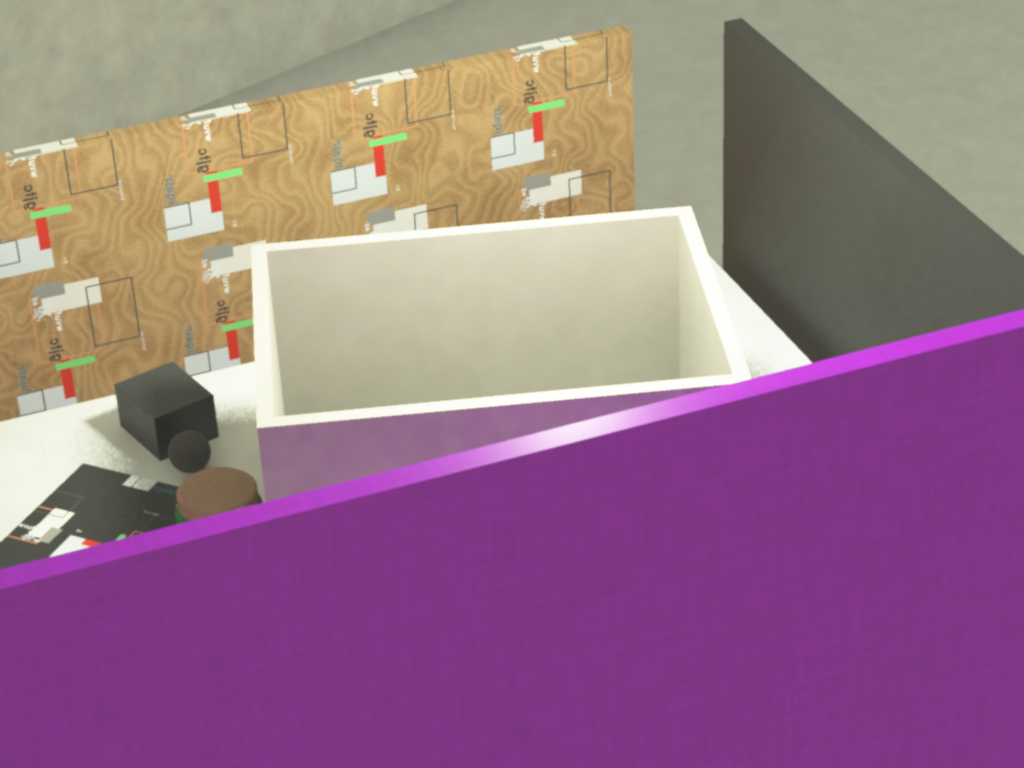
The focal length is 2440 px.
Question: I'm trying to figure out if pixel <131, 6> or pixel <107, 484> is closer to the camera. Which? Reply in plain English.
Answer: Pixel <107, 484> is nearer.

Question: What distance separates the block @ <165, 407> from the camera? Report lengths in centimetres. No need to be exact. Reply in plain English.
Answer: The block @ <165, 407> sits about 229 cm away.

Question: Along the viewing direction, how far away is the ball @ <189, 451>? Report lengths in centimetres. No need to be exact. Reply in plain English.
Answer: I'd estimate 226 cm.

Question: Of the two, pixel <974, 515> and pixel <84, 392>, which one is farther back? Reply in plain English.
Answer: Farther: pixel <84, 392>

